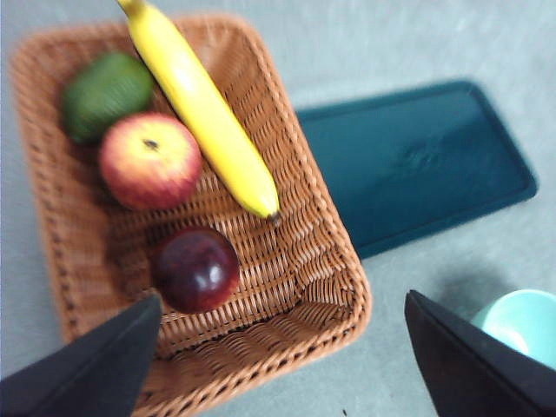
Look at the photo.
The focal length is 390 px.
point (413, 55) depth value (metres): 0.484
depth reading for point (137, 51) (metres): 0.306
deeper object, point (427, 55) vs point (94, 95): point (427, 55)
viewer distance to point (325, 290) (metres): 0.305
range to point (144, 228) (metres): 0.316
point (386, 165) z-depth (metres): 0.408
